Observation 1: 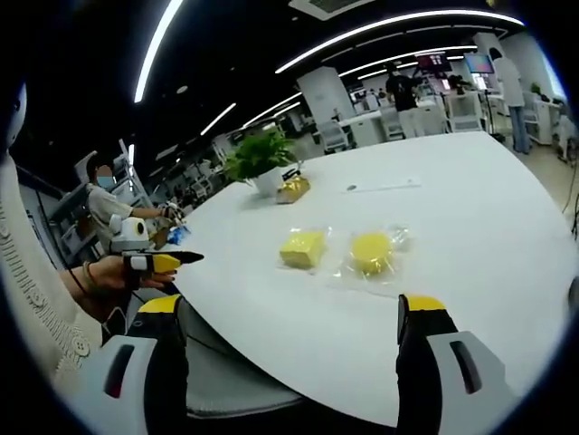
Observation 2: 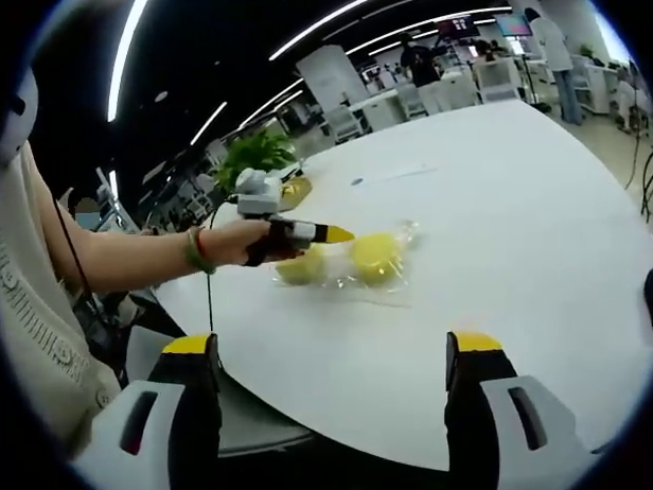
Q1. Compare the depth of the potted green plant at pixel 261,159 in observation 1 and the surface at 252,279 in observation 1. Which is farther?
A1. The potted green plant at pixel 261,159 in observation 1

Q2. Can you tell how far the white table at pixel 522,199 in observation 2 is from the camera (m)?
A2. Around 0.27 meters

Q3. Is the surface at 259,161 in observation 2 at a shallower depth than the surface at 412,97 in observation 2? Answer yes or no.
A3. Yes

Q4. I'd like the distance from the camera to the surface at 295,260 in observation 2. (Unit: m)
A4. Around 0.41 meters

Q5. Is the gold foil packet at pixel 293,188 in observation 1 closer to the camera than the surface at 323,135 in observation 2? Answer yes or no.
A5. Yes

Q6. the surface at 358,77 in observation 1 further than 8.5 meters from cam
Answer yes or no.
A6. No

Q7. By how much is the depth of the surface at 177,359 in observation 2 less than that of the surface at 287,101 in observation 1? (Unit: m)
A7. 4.89 meters

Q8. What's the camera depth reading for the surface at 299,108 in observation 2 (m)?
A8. Around 4.78 meters

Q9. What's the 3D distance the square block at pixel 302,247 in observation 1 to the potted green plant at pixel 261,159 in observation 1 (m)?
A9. Around 0.60 meters

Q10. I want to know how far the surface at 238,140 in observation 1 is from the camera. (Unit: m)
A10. Around 5.13 meters

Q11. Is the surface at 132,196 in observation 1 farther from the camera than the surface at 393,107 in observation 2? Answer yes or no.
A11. No

